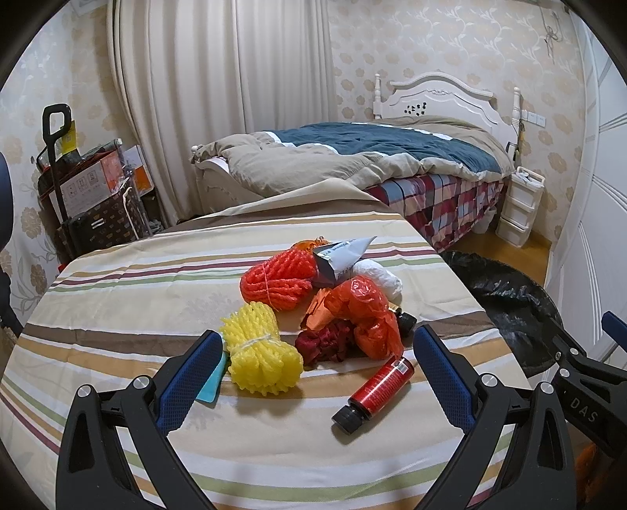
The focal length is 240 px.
<question>At what distance from the camera does the orange plastic bag located at (365, 313) appear? Report lengths in inches. Roughly is fine. Just the number.</question>
<answer>7</answer>
<question>At what distance from the camera does the grey pouch located at (340, 254) appear? Report lengths in inches. Roughly is fine. Just the number.</question>
<answer>10</answer>
<question>At what distance from the camera does the dark red crumple located at (327, 346) appear? Report lengths in inches. Roughly is fine. Just the number.</question>
<answer>8</answer>
<question>At what distance from the camera does the striped bench located at (129, 298) appear? Report lengths in inches. Roughly is fine. Just the number.</question>
<answer>10</answer>
<question>At what distance from the camera does the red bottle located at (374, 388) appear? Report lengths in inches. Roughly is fine. Just the number.</question>
<answer>6</answer>
